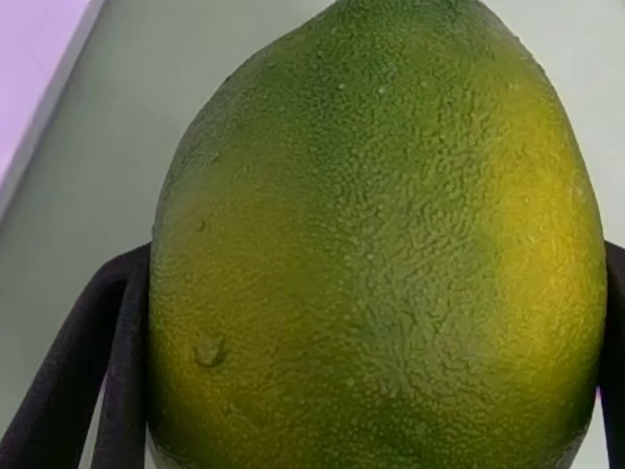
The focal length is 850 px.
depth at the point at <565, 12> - 9 inches
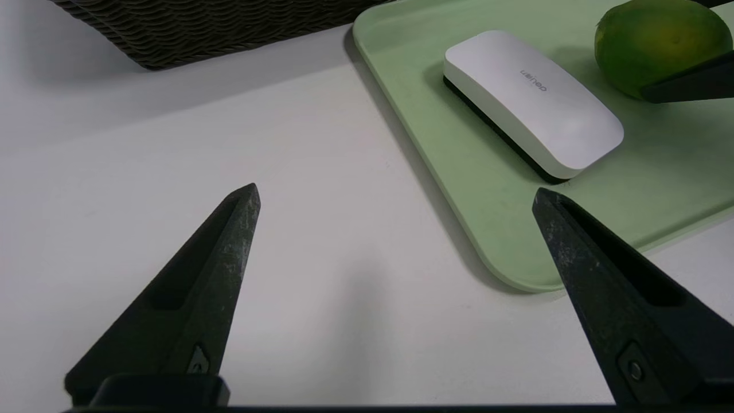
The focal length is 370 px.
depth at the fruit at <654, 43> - 9 inches
